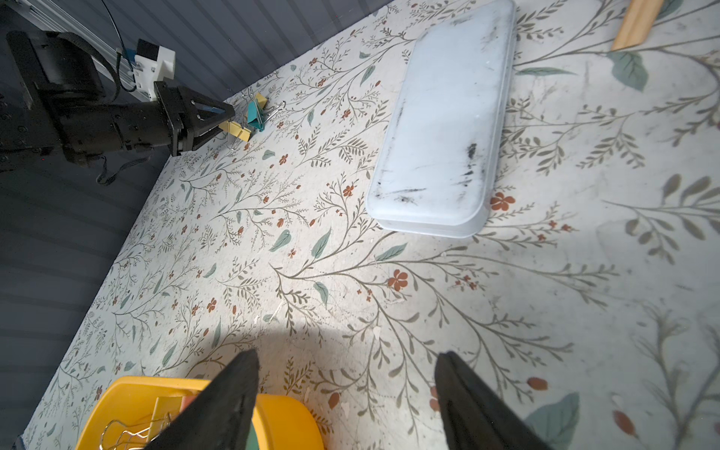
(1) pointing at the storage box at <288, 417>: required horizontal and vertical move
I need it in m.
Solution: left by 0.038, down by 0.084
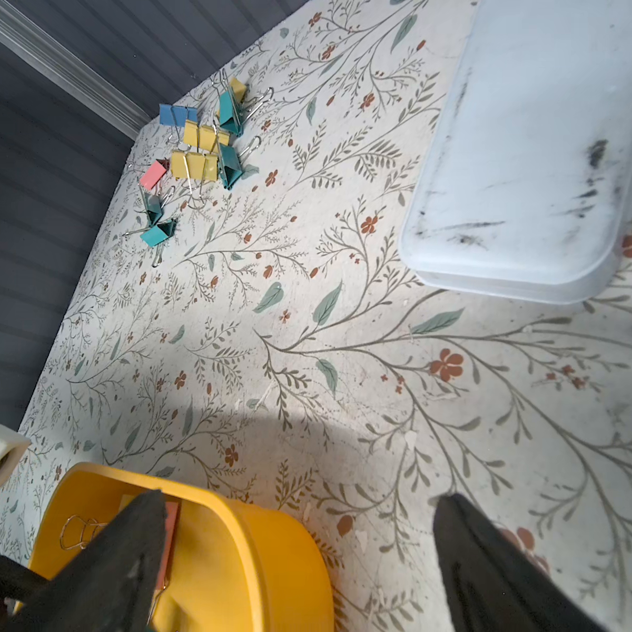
(2) pointing at the translucent white lid at <534, 142>: required horizontal and vertical move
I need it in m.
Solution: right by 0.100, up by 0.080
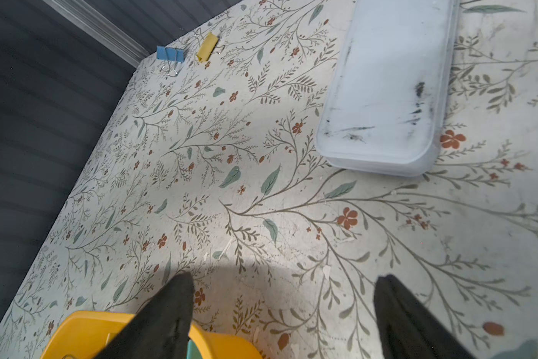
(3) pointing at the translucent grey-white lid at <391, 67>: required horizontal and vertical move
I need it in m.
Solution: right by 0.079, up by 0.047
